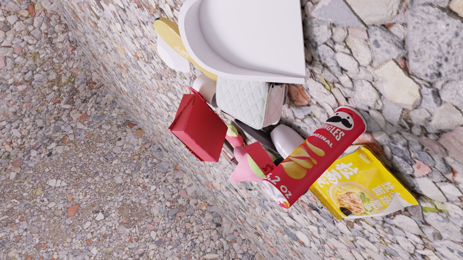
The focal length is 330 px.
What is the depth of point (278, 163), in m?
0.921
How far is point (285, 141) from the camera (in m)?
0.834
